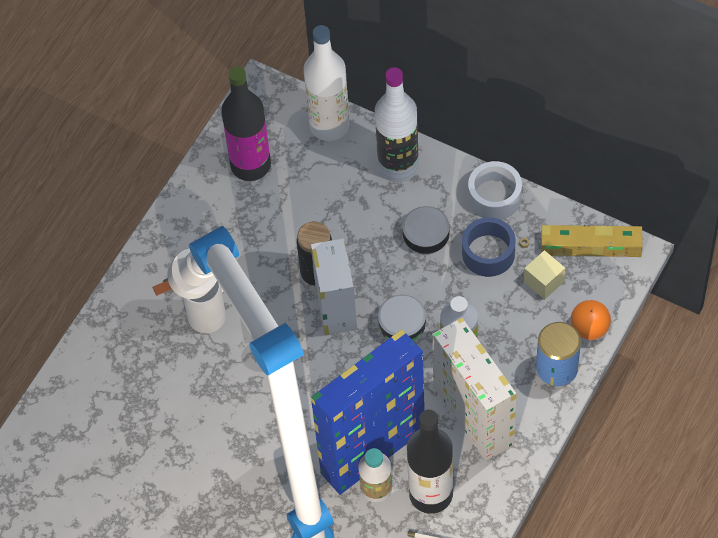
Question: At what distance from the camera does the box @ [334, 286] appear? Tell me briefly.
Answer: The box @ [334, 286] is at a depth of 4.08 m.

Question: Estimate the camera's range to the point at [409, 321]. Use a full sentence.
Answer: The z-distance from the camera to the point at [409, 321] is 4.18 m.

Question: How far does the camera sit from the bottle @ [375, 476]? Use a full sentence.
Answer: The z-distance from the camera to the bottle @ [375, 476] is 3.97 m.

Question: How far is the point at [562, 358] from me, looking through this camera? Tell me briefly.
Answer: The scene depth at the point at [562, 358] is 4.05 m.

Question: Let me know the depth of the can @ [402, 316]. Use a full sentence.
Answer: The can @ [402, 316] has a depth from the camera of 4.19 m.

Question: the depth at the point at [505, 417]? Use a full sentence.
Answer: The camera is separated from the point at [505, 417] by 3.97 m.

Question: Which is farther away in this picture, the point at [674, 354] or the point at [522, 370]? Use a full sentence.
Answer: In terms of distance to the camera, between the point at [674, 354] and the point at [522, 370] the larger belongs to the point at [674, 354].

